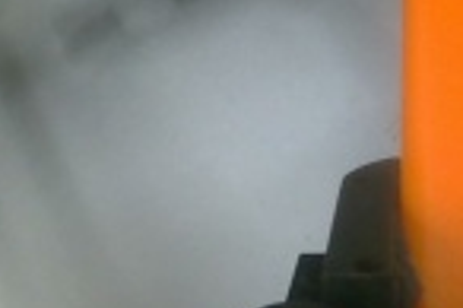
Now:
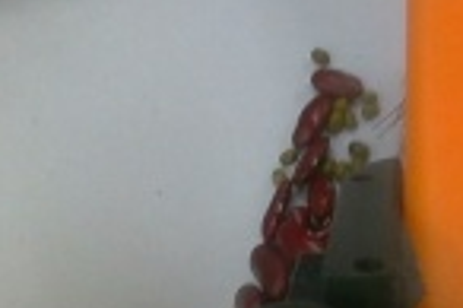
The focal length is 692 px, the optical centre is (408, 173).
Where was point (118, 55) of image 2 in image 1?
out of view
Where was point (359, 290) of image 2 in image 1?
on the gripper
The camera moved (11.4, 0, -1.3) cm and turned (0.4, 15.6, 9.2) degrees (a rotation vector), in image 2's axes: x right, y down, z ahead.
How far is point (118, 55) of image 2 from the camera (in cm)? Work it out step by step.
In image 1: out of view, so can't triangulate
Depth by eye ≈ 20.6 cm
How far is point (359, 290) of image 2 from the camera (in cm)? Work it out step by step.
In image 1: it moves with the camera, so can't triangulate
Depth by eye ≈ 7.2 cm
